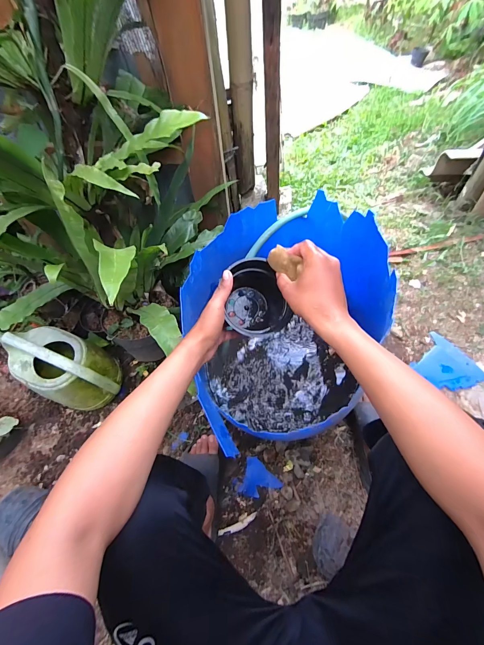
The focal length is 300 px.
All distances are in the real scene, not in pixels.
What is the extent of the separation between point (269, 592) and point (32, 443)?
0.767 meters

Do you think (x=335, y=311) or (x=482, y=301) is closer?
(x=335, y=311)

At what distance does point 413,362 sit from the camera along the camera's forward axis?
942mm

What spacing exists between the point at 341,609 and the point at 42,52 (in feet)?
3.401

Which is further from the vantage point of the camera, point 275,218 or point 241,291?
point 275,218

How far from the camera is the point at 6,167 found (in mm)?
511

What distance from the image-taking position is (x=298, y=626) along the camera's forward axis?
0.419 meters

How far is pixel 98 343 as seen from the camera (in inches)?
38.54

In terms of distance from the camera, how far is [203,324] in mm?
428

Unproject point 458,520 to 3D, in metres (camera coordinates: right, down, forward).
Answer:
(0.204, 0.187, 0.278)

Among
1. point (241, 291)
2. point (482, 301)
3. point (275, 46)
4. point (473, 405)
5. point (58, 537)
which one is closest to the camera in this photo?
point (58, 537)

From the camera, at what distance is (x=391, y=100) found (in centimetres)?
193.5

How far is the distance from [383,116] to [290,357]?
190.7 centimetres

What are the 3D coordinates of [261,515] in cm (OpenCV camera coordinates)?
(5.0, 49.0, 75.2)

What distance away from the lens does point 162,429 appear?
0.357 m

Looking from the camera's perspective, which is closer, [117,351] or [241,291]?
[241,291]

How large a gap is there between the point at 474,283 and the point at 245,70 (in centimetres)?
101.4

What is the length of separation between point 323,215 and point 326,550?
2.623ft

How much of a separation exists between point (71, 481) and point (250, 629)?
0.344 meters

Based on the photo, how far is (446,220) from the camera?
119.2 centimetres

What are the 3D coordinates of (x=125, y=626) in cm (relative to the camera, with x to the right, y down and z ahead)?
(-12.6, 32.8, 31.9)

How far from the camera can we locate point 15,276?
3.502 feet

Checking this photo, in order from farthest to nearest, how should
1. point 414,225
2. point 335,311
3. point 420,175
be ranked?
point 420,175, point 414,225, point 335,311
